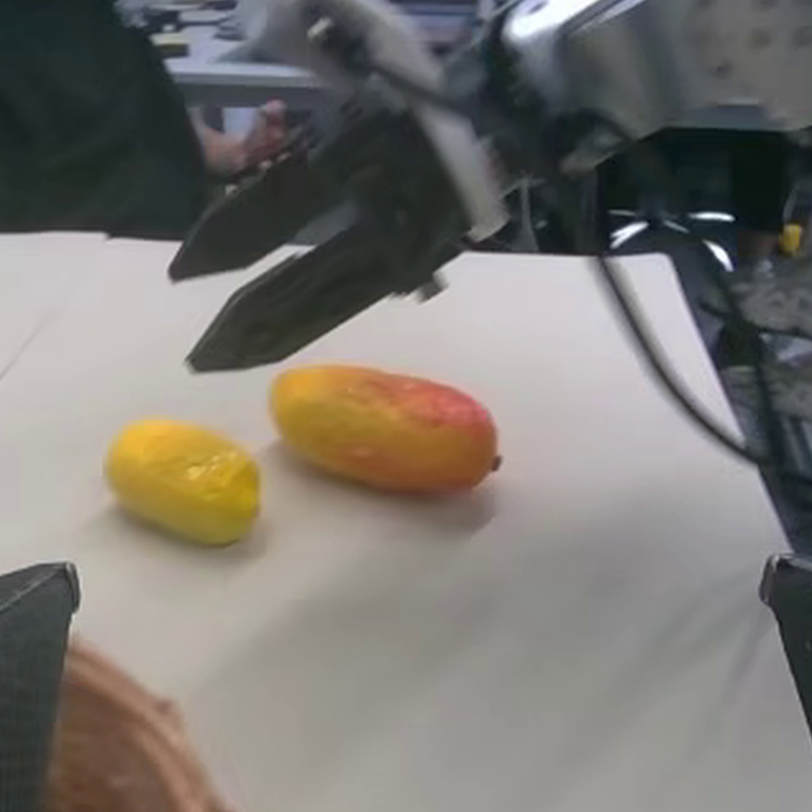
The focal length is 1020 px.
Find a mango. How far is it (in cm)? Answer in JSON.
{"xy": [385, 429], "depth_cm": 45.0}
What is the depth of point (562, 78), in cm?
31.4
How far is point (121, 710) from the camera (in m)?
0.22
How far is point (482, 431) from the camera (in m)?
0.45
